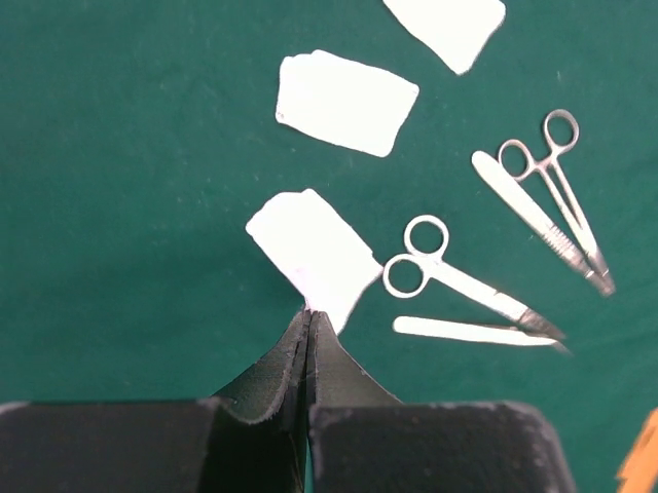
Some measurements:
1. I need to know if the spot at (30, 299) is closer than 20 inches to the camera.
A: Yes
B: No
A
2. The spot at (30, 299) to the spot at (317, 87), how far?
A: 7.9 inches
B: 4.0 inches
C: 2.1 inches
A
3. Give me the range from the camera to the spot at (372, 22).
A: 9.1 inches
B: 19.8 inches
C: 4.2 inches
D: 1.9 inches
A
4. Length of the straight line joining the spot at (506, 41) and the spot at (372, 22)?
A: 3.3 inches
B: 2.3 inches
A
